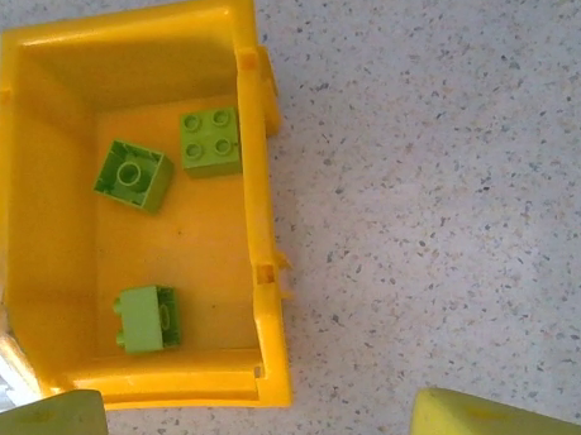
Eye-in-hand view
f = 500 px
In terms of horizontal position, does the gripper sit left of the yellow bin seen at column 89, row 81?
Answer:
No.
Would going 10in forward leave the gripper's fingertips short of the yellow bin seen at column 89, row 81?
Answer:
No.
In this image, which way should the gripper move vertically to get farther from the yellow bin seen at column 89, row 81? Answer up or down.
Answer:
down
